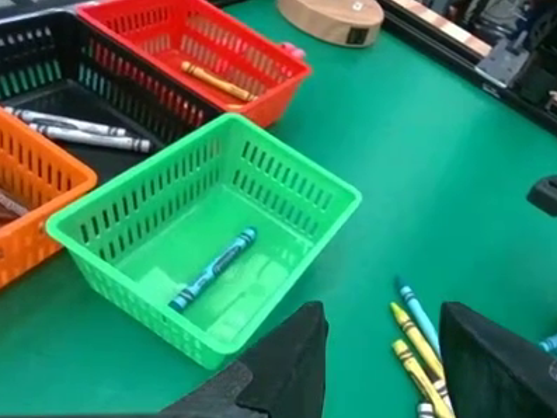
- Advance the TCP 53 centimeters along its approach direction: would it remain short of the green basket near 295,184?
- no
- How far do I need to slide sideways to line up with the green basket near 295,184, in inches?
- 1.7 inches to the left
